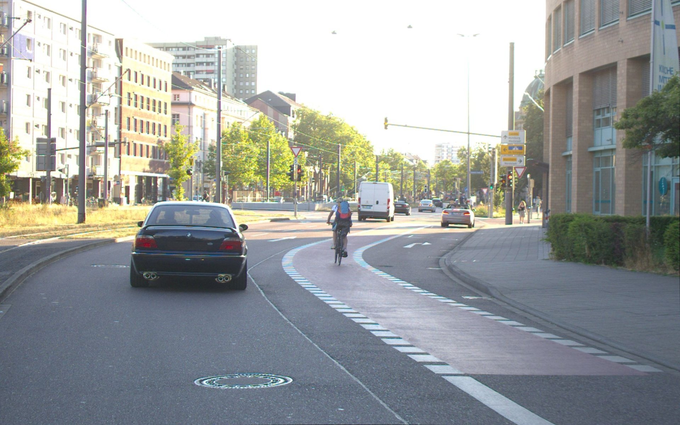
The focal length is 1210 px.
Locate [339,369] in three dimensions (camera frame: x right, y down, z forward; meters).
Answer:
(0.01, 1.36, 10.26)

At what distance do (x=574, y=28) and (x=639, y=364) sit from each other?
44.9 m

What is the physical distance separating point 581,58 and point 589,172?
513 cm

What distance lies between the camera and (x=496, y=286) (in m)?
20.8

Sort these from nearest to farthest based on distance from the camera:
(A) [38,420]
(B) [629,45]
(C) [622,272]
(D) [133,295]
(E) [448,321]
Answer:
(A) [38,420]
(E) [448,321]
(D) [133,295]
(C) [622,272]
(B) [629,45]

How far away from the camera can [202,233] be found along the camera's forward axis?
59.4 ft

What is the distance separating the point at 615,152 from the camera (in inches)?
1976

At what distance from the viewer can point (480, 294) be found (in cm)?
2005

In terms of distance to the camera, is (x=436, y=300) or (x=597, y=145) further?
(x=597, y=145)

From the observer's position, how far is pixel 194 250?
59.2 feet

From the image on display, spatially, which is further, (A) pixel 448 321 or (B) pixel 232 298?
(B) pixel 232 298

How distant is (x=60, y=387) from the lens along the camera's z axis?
30.4 feet

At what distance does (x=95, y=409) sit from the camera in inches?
330

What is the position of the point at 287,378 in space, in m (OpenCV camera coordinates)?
(-0.41, 1.37, 9.87)

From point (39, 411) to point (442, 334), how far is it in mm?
5923

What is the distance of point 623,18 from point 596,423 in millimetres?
41912

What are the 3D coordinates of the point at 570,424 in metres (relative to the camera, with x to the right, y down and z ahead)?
(1.53, 1.41, 7.98)

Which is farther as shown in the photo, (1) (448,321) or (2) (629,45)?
(2) (629,45)

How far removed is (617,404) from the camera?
8.89m

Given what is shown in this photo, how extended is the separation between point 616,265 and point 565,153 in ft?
105

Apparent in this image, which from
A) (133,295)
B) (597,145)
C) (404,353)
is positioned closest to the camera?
(404,353)

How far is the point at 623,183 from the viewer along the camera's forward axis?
4918 centimetres

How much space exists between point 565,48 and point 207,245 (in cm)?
4181
